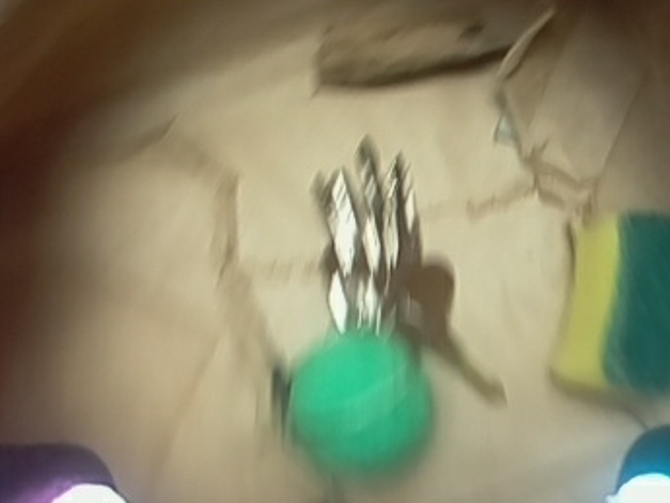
The actual distance between pixel (478, 451) and pixel (533, 158) is close to 0.097 meters.
The estimated distance from pixel (251, 321) to pixel (20, 234) is 0.087 meters.
The camera depth at pixel (20, 234) is 0.221 meters.
Looking through the camera, pixel (354, 61) is about 0.216 meters away.
From pixel (354, 61) to pixel (222, 30) it is 0.048 meters.
In camera coordinates, pixel (222, 30) has a depth of 0.224 meters.
